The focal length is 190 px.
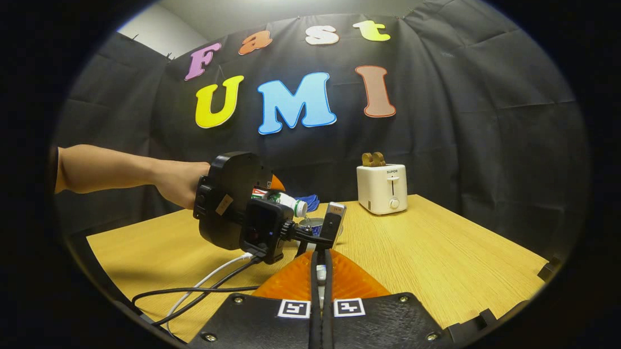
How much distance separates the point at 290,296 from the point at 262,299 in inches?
0.65

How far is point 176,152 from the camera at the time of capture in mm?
799

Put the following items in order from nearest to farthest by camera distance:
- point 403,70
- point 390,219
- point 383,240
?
point 383,240
point 390,219
point 403,70

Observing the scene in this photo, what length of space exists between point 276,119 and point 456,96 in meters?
0.87

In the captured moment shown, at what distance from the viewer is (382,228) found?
411mm

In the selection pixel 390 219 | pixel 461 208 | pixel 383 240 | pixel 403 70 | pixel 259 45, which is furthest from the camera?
pixel 259 45

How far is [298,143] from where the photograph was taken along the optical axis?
0.76m

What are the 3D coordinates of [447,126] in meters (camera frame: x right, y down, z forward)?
(0.622, -0.252, 0.612)

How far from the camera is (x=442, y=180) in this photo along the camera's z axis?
24.85 inches

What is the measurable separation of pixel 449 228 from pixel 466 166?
1.485ft

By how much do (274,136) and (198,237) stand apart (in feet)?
1.82

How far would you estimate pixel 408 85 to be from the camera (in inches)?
26.35

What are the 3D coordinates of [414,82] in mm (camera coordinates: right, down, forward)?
(503, -512, 652)

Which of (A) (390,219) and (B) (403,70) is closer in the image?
(A) (390,219)

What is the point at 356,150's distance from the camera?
746 millimetres

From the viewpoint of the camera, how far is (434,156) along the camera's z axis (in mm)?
648

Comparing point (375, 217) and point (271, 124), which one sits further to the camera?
point (271, 124)

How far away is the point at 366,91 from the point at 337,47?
1.177 feet

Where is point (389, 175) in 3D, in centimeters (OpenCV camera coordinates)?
(23.0, 0.2, 48.6)

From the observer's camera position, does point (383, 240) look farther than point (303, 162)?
No

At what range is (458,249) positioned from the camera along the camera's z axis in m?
0.21

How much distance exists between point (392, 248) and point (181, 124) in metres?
1.13

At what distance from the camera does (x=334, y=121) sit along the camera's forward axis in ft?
2.41
